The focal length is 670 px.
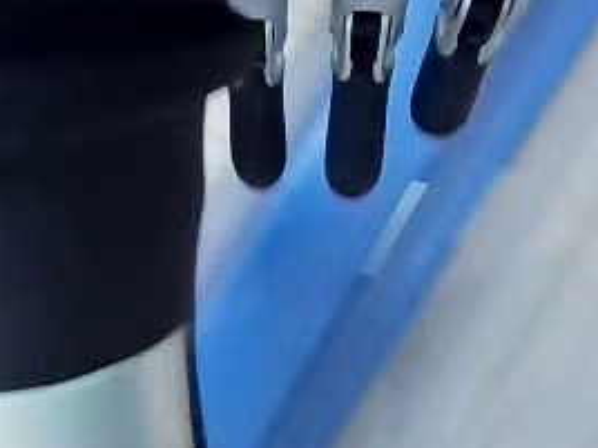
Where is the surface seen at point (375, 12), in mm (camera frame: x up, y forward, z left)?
(46, 148, -16)

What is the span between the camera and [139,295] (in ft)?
0.24

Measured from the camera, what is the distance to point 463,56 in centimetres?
15.8

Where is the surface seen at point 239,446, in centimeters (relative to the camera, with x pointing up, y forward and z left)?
(-8.8, 26.3, 2.4)

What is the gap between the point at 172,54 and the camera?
0.06 metres

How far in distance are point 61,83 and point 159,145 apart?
0.038 ft

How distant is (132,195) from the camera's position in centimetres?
6.5

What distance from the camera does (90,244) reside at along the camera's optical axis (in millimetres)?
66

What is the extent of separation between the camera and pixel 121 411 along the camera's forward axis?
0.08m

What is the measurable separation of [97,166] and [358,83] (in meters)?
0.11

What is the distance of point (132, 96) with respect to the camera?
60 mm

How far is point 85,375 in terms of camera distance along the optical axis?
0.242 feet

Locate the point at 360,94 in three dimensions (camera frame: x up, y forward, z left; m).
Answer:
(0.032, 0.166, -0.014)

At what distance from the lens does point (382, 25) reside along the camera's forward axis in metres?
0.15
